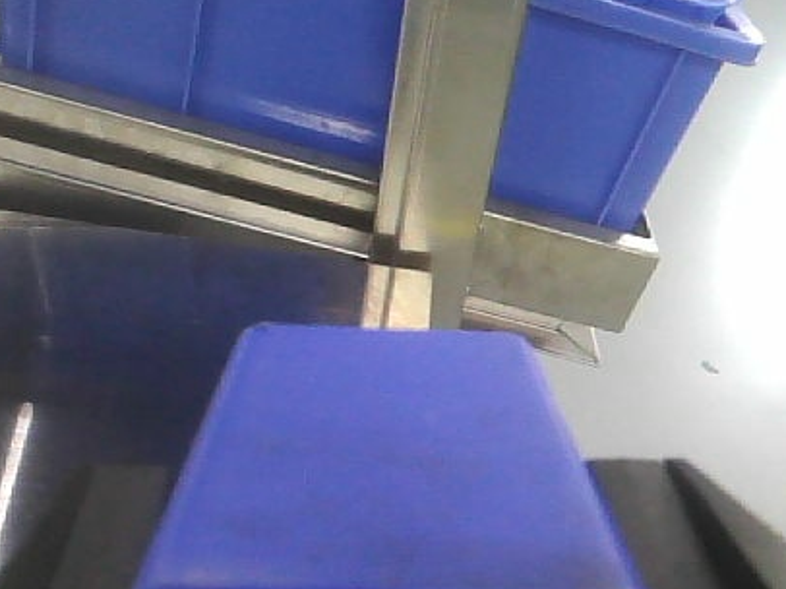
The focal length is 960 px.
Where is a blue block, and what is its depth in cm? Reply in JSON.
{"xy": [390, 578], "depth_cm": 8.3}
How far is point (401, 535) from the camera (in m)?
0.09
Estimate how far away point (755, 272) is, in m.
2.05
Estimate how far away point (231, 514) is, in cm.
9.1
